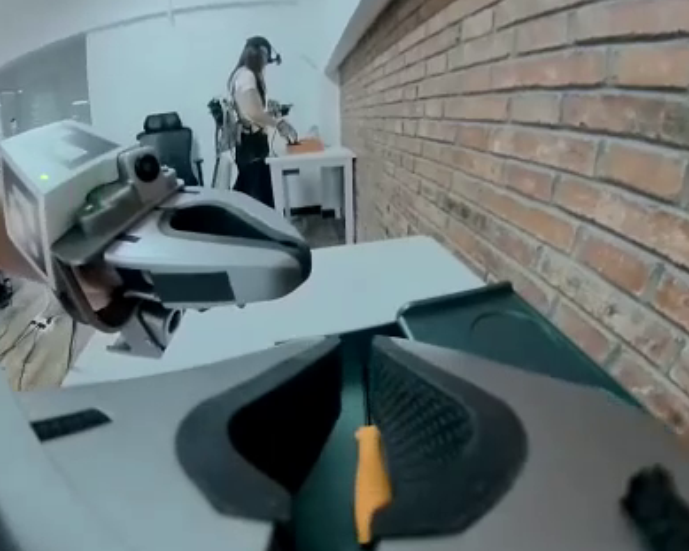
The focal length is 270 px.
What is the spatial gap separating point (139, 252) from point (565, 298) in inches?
19.66

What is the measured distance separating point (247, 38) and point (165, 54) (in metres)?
0.822

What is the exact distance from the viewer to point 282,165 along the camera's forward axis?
5.631 ft

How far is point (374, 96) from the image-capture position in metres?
1.114

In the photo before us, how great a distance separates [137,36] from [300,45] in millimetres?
1651

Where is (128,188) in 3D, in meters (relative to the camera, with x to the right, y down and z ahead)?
(-0.133, -0.045, 0.133)

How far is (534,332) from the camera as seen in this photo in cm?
23.1

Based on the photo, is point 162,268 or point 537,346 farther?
point 537,346

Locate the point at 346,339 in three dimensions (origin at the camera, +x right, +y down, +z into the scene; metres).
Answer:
(0.002, 0.062, 0.266)

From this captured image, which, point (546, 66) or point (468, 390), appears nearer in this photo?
point (468, 390)

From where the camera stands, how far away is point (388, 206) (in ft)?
3.873

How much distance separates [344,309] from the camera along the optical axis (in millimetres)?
415

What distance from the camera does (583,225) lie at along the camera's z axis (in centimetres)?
29.1

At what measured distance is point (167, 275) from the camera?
0.120m

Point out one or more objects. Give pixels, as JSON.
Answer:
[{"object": "screwdriver", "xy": [362, 481]}]

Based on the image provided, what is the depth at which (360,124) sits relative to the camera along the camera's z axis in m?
1.488

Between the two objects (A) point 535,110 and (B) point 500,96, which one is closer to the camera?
(A) point 535,110

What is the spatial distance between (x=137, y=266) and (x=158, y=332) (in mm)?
71
